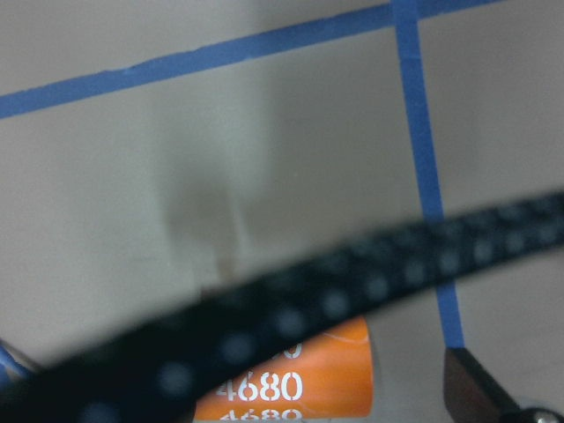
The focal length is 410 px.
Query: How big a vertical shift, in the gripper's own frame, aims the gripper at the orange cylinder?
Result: 13 millimeters down
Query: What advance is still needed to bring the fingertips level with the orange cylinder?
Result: 8 millimeters
